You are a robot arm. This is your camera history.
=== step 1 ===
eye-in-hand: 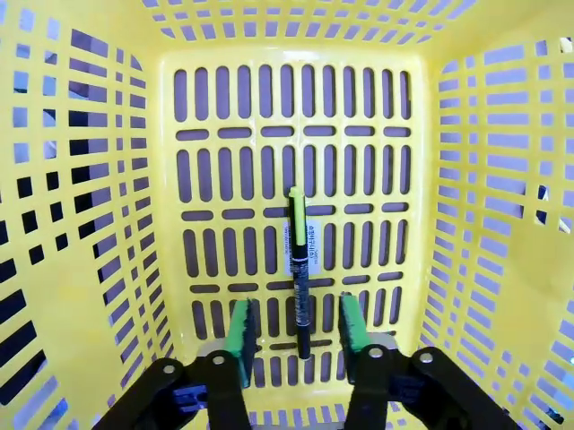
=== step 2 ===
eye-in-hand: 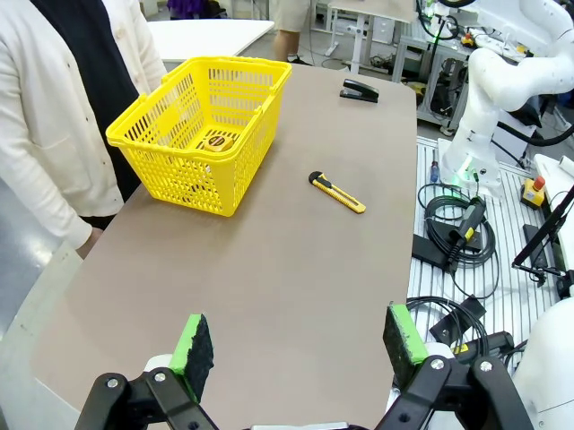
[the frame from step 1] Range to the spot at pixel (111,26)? About 0.118 metres from the camera.
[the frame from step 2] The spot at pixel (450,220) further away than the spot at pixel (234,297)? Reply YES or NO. YES
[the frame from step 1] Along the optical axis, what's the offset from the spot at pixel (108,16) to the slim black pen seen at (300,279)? About 0.100 metres.
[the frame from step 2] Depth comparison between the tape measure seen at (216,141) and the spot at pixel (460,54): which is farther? The more distant is the spot at pixel (460,54).
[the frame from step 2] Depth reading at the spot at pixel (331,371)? Depth: 0.445 metres.
